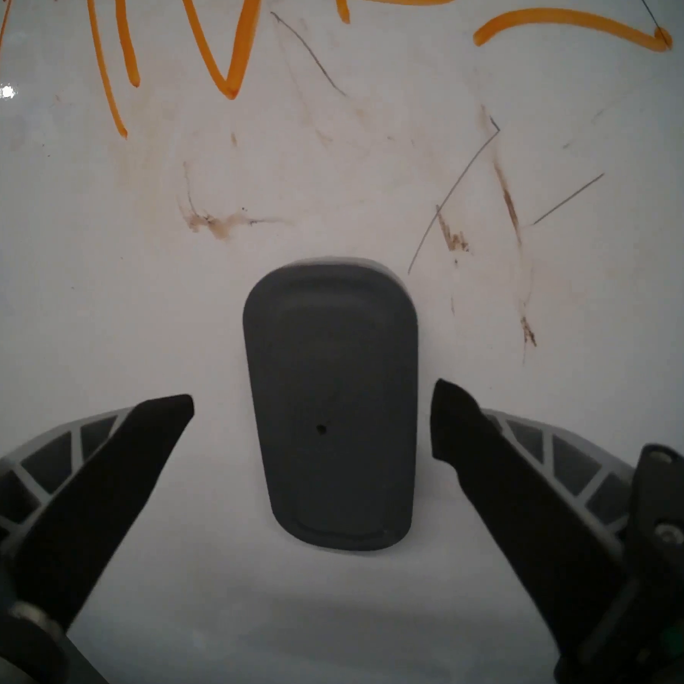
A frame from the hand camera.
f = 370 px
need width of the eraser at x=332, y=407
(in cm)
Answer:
5.9 centimeters
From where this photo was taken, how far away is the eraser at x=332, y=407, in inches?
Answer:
5.1 inches
